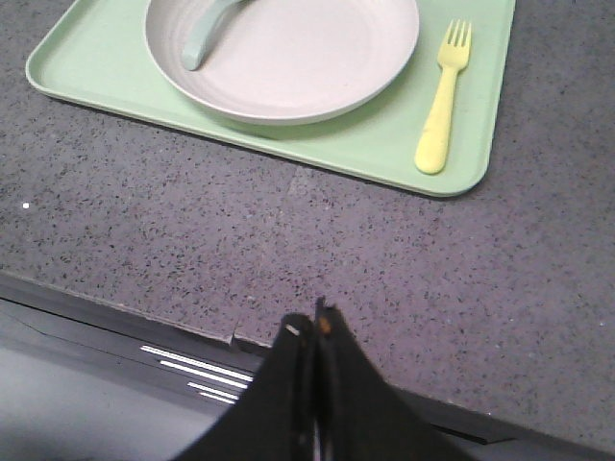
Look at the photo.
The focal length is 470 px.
Seen from the camera, pixel x=22, y=432 lies at a depth of 103.9cm.
Between pixel x=313, y=431 and pixel x=329, y=185, the greater distance from the camera belongs to pixel x=329, y=185.
Taking depth into account, pixel x=40, y=190 and pixel x=22, y=432 are 94.8cm apart.
The distance separating pixel x=329, y=185 and pixel x=313, y=431 is roughly 25.9cm.
